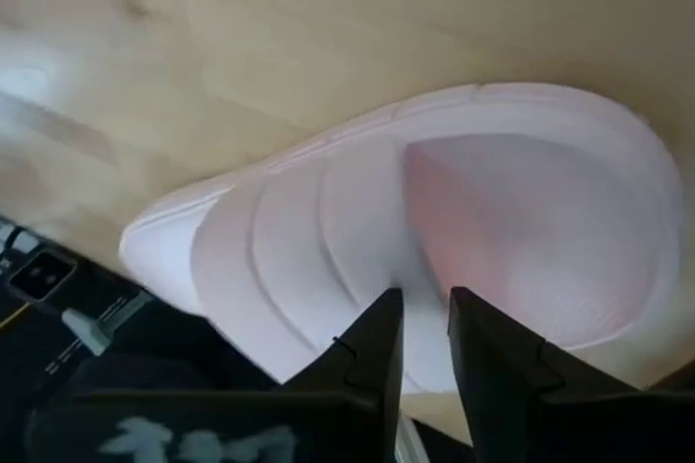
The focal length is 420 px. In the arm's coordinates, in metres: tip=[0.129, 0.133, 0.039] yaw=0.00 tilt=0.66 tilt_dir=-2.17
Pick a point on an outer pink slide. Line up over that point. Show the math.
Outer pink slide: at (497, 188)
Where the gripper would land: (463, 212)
Offset right in the picture ~ 0.008 m
Offset up in the picture ~ 0.011 m
Picture right, in the arm's axes = (cos(yaw), sin(yaw)) = (cos(0.00), sin(0.00)) = (1.000, 0.000)
Picture up, in the arm's axes = (-sin(yaw), cos(yaw)) = (0.000, 1.000)
Move = offset right * picture right + offset up * picture up = 0.008 * (1.000, 0.000) + 0.011 * (0.000, 1.000) = (0.008, 0.011) m
New position = tip + move = (0.129, 0.133) + (0.008, 0.011) = (0.137, 0.144) m
Distance to move = sqrt(0.008**2 + 0.011**2) = 0.014 m
Lined up already (within 0.02 m)? 0.014 < 0.02, so yes
